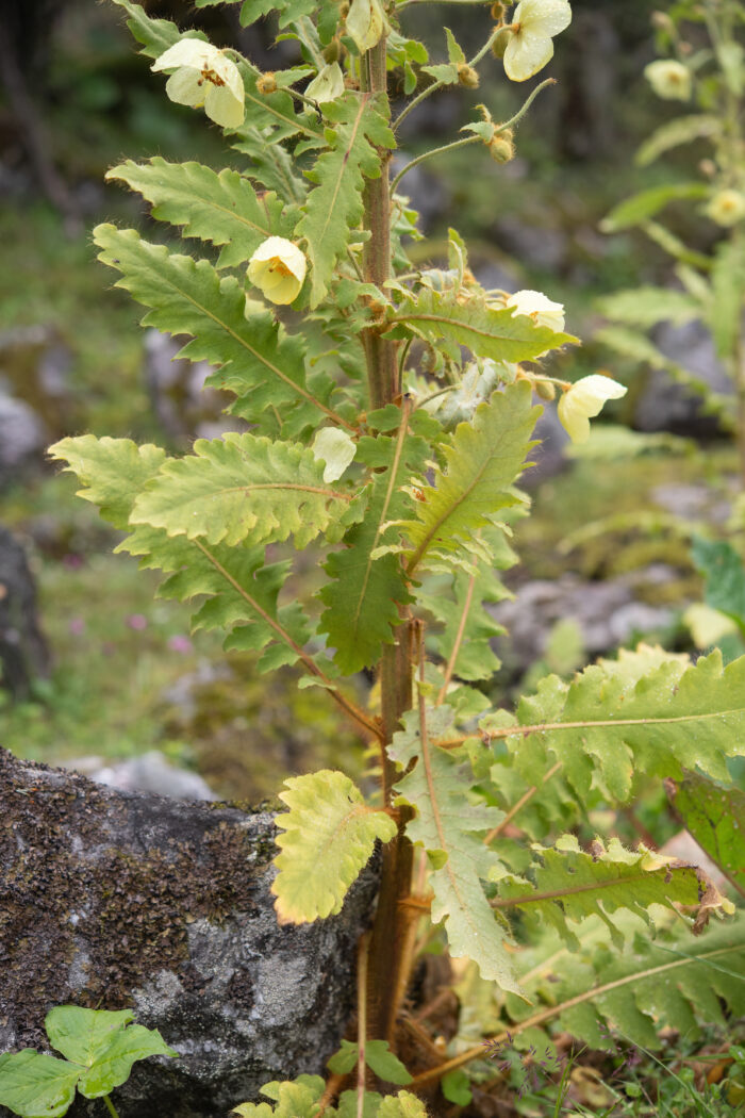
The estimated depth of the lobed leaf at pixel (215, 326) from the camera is 0.974 metres.
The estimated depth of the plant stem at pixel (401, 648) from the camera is 1.043 metres.
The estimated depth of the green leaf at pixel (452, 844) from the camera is 0.945 metres.
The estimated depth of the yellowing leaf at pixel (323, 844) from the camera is 0.889 metres.
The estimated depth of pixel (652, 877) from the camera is 0.941 metres.
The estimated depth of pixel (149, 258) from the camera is 0.950 metres.
